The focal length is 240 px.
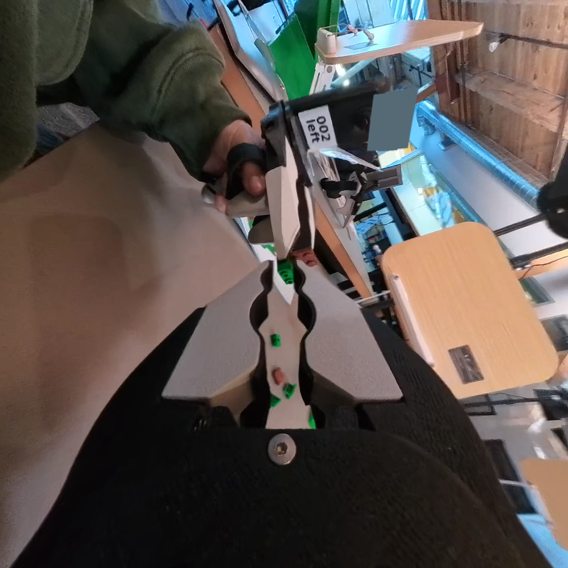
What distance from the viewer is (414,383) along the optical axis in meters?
0.067

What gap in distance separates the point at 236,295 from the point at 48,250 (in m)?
0.136

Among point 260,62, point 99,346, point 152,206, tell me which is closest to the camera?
point 99,346

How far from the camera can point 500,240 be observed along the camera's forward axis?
375.7 cm

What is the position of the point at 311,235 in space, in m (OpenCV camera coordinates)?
(0.022, -0.038, 0.184)

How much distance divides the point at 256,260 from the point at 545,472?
1.634 m

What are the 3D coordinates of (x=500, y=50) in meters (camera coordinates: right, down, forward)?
(3.433, -3.705, 3.775)

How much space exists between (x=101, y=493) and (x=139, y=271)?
17.8 cm

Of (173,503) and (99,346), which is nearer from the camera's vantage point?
(173,503)

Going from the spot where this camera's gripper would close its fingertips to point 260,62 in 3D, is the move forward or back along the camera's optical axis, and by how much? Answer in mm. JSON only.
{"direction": "forward", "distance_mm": 264}

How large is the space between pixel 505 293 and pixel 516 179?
4.250 m

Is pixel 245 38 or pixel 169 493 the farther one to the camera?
pixel 245 38

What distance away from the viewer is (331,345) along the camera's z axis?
0.260 feet

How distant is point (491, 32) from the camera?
3789 millimetres

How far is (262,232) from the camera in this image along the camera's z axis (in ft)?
0.701

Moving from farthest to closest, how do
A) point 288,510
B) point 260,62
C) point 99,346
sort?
point 260,62, point 99,346, point 288,510

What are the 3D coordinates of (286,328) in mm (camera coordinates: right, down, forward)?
(4, 69, 372)

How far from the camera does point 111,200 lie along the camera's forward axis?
0.643 feet

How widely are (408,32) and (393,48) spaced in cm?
11.8

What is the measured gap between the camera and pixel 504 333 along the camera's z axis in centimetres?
47.4

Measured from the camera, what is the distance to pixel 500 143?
4.567m

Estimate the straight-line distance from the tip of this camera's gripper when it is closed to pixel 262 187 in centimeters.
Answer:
6.3

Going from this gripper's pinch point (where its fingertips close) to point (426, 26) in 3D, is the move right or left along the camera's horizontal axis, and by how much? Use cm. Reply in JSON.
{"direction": "right", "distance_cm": 25.6}

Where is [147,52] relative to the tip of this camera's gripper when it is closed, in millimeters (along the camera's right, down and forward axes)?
(-101, -158, 24)

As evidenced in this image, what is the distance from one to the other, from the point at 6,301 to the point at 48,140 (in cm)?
12.8

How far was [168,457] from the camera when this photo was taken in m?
0.049

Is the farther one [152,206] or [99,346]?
[152,206]
